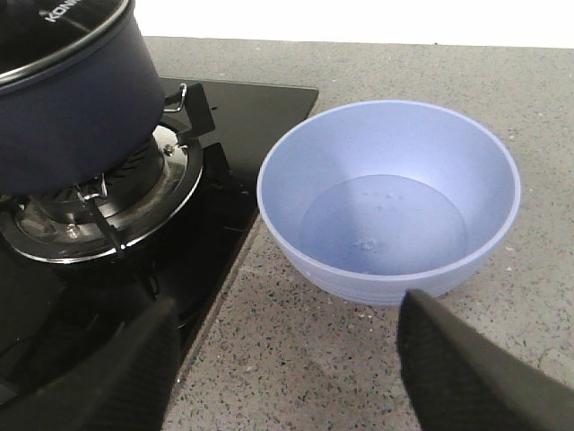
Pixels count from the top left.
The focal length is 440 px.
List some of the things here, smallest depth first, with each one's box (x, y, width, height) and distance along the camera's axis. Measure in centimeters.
- light blue bowl: [257, 101, 263, 204]; 31.8 cm
- black gas stove: [0, 81, 317, 323]; 35.4 cm

